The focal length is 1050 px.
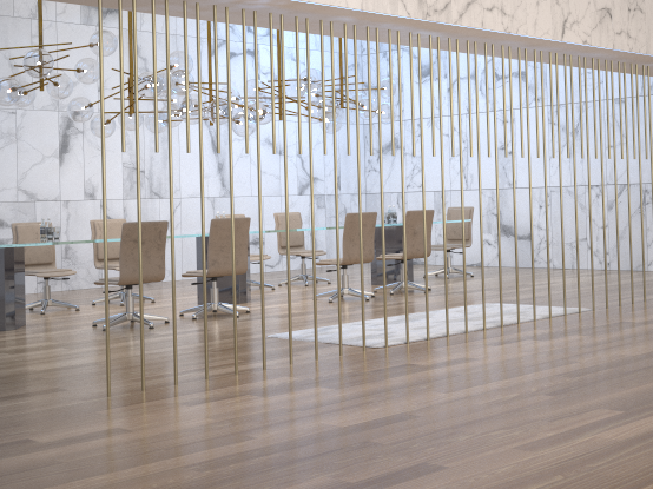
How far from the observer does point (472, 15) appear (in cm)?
829

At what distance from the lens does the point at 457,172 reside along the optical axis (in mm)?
17181

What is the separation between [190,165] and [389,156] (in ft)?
12.7

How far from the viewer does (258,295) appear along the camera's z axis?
13.0 meters

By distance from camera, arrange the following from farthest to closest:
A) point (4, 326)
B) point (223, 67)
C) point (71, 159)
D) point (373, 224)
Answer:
point (223, 67) → point (71, 159) → point (373, 224) → point (4, 326)

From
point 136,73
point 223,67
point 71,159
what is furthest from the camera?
point 223,67

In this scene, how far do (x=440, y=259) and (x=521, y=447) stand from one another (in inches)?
508

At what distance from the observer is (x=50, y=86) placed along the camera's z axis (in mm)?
11188

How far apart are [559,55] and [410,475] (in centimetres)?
675

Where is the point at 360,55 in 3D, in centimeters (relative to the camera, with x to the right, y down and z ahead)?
(60, -340, 1865)

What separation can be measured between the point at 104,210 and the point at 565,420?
2964 millimetres

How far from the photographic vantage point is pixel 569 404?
5607mm

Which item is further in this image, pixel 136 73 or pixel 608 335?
pixel 608 335

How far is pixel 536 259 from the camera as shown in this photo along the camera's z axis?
52.9 feet

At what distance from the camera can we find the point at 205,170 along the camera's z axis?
1638 centimetres

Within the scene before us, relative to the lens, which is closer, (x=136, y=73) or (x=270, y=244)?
(x=136, y=73)

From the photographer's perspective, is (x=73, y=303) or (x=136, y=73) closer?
(x=136, y=73)

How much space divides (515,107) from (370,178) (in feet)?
11.2

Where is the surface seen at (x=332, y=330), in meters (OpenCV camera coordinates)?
(0.06, 0.73, 9.03)

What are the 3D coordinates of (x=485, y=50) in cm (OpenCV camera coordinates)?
(136, -167, 884)

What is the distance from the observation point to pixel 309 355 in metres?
7.78

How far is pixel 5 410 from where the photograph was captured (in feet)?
20.0

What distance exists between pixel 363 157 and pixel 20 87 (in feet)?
30.8
